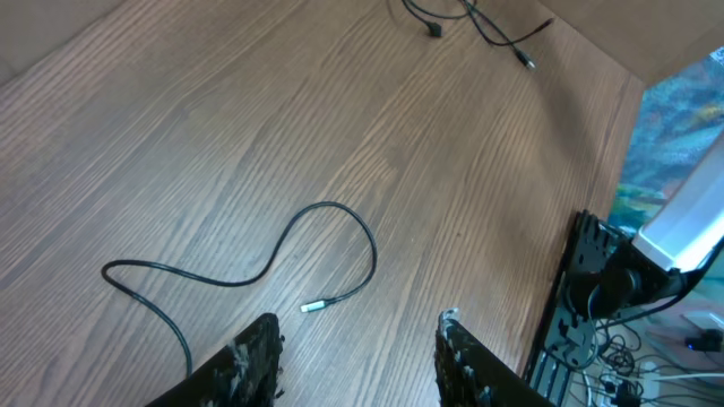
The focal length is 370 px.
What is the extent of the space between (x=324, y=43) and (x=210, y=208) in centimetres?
31.5

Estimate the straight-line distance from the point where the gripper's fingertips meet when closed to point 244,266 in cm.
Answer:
37.8

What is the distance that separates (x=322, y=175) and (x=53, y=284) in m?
0.323

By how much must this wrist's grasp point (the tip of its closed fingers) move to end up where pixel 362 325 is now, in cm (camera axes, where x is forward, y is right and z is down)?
(36.7, 0.0, 11.9)

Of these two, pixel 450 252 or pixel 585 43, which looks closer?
pixel 450 252

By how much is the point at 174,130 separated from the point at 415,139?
339 millimetres

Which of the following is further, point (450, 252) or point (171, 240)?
point (450, 252)

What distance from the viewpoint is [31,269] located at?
15.03 inches

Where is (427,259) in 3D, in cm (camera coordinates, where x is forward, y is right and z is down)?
(51.5, 8.9, 7.8)

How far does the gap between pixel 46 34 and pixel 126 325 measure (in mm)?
361

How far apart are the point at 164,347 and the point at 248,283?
0.354ft

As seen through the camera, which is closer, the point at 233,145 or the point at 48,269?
the point at 48,269

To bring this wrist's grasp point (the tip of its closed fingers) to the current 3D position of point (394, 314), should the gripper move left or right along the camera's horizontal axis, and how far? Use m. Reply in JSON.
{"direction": "right", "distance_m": 0.041}

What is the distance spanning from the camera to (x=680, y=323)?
1.404 m

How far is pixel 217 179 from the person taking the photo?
46.6 cm

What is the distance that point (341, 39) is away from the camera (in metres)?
0.593

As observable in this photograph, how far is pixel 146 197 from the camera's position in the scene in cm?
43.5

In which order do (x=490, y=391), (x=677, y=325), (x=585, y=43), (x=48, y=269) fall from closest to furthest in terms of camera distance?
(x=490, y=391)
(x=48, y=269)
(x=585, y=43)
(x=677, y=325)

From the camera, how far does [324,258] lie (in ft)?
1.556

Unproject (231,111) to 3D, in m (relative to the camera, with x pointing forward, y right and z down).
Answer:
(0.500, -0.180, -0.126)

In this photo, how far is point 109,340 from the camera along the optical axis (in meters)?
0.382

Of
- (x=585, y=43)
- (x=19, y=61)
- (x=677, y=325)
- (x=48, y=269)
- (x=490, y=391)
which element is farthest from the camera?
(x=677, y=325)

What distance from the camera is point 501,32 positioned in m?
0.710

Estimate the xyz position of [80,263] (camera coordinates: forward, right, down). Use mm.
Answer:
(396, -307, 65)

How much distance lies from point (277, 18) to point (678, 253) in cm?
60.9

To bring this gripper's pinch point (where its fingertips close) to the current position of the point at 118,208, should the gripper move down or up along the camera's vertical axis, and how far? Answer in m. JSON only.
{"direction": "up", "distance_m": 0.028}

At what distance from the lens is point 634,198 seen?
1.063 m
